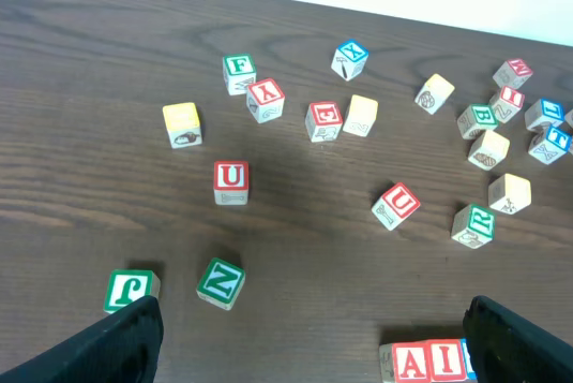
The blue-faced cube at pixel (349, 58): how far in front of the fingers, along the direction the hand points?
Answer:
In the pointing direction, the distance still to close between the jaws and the blue-faced cube at pixel (349, 58) is 37.0cm.
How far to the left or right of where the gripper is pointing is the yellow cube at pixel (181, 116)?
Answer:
The left/right gap between the gripper fingers and the yellow cube at pixel (181, 116) measures 12.4cm left.
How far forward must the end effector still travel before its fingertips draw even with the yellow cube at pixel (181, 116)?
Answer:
Ignoring sideways offset, the yellow cube at pixel (181, 116) is ahead of the fingertips along the approach axis by 25.9cm.
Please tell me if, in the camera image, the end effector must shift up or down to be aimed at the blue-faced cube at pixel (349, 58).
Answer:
In this camera frame, the fingers aim at the blue-faced cube at pixel (349, 58) once they move up.
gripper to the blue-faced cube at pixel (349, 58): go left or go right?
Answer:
The blue-faced cube at pixel (349, 58) is positioned to the gripper's right.
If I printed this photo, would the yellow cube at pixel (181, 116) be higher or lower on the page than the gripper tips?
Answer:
The yellow cube at pixel (181, 116) is higher in the photo.
